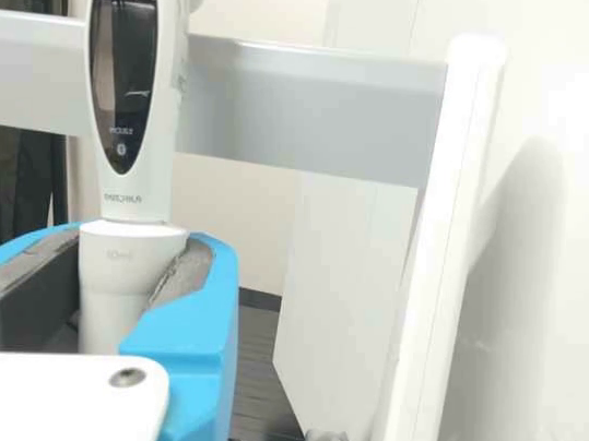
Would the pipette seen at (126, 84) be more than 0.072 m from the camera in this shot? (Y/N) Y
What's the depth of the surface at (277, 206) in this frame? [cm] 107.7 cm
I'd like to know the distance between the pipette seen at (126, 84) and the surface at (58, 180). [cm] 112.1 cm
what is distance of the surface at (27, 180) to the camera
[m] 1.119 m
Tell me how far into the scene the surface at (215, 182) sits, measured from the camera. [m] 1.094 m
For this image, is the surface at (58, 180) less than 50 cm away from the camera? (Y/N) N
